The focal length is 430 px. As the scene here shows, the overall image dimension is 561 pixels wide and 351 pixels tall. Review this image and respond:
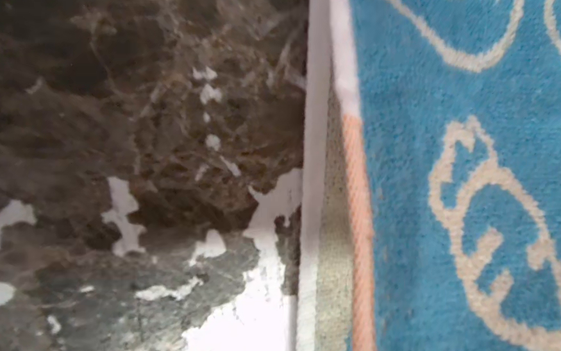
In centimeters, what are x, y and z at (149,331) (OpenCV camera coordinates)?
(-3.7, 4.3, 13.6)

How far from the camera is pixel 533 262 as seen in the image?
113mm

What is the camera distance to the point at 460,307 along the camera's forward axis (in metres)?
0.105

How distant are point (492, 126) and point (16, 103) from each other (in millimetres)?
125

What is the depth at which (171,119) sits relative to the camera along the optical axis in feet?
0.410

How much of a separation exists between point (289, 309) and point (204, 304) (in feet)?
0.088

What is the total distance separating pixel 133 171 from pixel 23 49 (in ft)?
0.113

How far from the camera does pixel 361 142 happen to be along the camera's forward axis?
115 millimetres

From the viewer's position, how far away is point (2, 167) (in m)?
0.120

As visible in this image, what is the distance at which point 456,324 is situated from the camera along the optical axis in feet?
0.337

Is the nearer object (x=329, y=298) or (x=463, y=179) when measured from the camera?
(x=463, y=179)

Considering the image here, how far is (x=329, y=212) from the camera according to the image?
0.455 ft

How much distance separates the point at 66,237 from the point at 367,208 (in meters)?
0.079

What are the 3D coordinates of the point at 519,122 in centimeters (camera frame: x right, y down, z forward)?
(7.5, -1.6, 12.4)

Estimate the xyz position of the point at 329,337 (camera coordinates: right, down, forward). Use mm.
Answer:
(18, 53, 149)

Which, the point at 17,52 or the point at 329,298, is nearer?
the point at 17,52

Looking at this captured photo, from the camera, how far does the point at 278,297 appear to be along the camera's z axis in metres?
0.142

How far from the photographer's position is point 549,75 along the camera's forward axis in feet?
0.419
